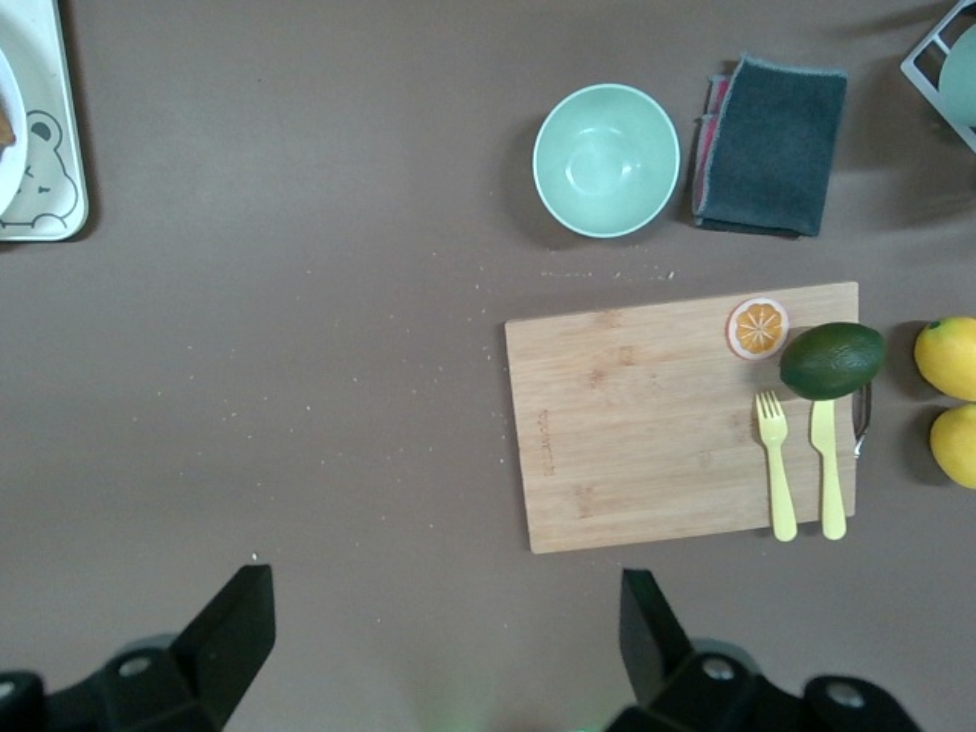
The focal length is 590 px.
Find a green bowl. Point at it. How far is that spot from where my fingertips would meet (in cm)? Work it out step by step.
Where the fingertips would meet: at (452, 583), depth ≈ 16.4 cm
Green bowl: at (607, 156), depth ≈ 51.2 cm
Forward = object depth − fingertip depth = 51.2 − 16.4 = 34.8 cm
Right of the fingertips ≈ 11.2 cm
Down from the fingertips ≈ -24.5 cm
Distance = √(forward² + right² + down²) = √(34.8² + 11.2² + (-24.5)²) = 44.0 cm
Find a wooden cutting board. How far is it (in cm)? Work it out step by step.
Location: (642, 449)
Edges: (680, 302), (707, 532)
Size in pixels = √((707 − 680)² + (532 − 302)²) = 232 px
Actual size ≈ 23.3 cm
Depth = focal length × actual size / size in pixels = 590 × 23.3 / 232 = 59.3 cm
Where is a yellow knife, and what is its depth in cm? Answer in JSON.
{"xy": [821, 418], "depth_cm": 55.9}
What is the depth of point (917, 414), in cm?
57.7
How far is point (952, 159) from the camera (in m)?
0.527
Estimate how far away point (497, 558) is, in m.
0.611
